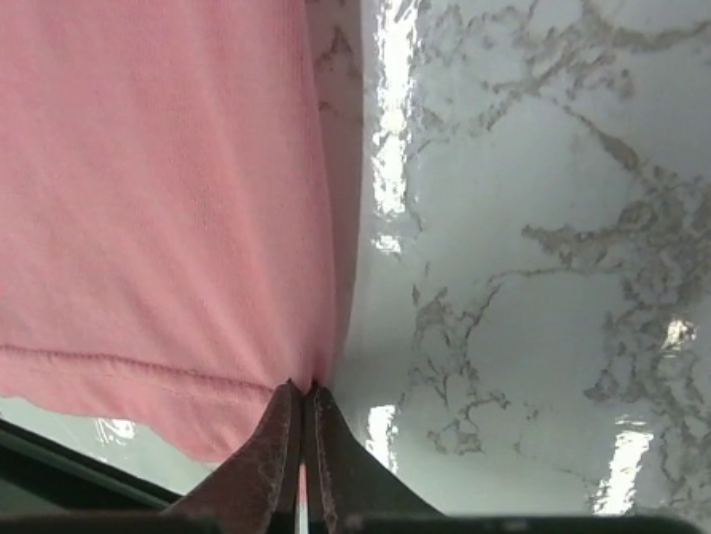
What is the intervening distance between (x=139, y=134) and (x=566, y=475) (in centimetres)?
11.6

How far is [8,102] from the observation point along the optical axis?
145 millimetres

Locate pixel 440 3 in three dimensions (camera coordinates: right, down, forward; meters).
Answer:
(0.013, -0.041, 0.102)

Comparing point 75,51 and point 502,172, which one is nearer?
point 502,172

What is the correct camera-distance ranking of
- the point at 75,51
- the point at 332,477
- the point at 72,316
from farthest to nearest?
the point at 72,316 > the point at 75,51 > the point at 332,477

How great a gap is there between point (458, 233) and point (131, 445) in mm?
138

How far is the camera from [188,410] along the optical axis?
163mm

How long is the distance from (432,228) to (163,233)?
0.06 meters

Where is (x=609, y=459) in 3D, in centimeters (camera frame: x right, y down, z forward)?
(5.1, 3.9, 12.6)

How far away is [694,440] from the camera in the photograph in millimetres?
117

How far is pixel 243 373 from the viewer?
15.0cm

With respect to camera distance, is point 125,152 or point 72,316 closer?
point 125,152

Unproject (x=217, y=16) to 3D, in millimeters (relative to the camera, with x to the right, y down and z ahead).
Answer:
(-25, -45, 114)

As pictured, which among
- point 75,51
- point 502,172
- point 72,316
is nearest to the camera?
point 502,172

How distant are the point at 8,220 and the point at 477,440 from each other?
133 mm

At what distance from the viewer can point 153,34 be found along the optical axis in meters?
0.12

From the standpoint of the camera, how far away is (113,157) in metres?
0.14

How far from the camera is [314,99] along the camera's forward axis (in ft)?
0.38

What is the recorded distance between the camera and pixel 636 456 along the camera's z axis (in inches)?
4.83

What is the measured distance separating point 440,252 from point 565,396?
0.04 m

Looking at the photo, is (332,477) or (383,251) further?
(383,251)

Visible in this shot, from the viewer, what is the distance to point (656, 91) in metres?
0.10
